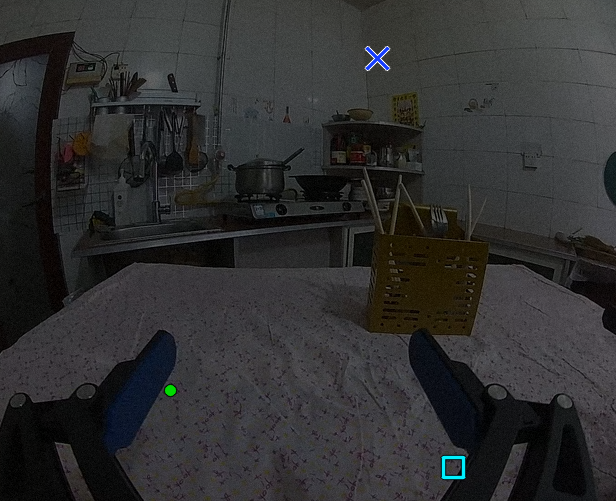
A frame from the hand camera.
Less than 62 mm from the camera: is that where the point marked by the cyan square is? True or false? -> false
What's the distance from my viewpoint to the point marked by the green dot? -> 219 mm
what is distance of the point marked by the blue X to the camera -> 2043 mm
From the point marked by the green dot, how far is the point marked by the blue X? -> 2691 mm
